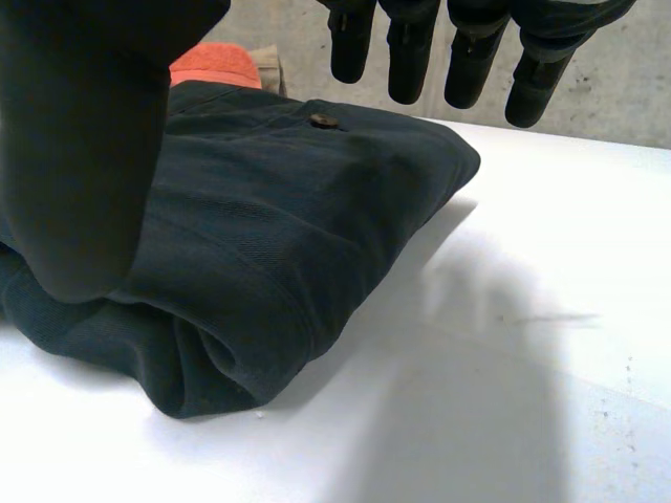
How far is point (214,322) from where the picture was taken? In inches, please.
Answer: 4.5
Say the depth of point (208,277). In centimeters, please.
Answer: 12.3
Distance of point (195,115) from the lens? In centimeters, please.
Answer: 23.2
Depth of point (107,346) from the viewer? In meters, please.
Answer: 0.137
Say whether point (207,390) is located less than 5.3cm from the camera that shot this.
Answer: no
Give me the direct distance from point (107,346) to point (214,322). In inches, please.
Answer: 1.9
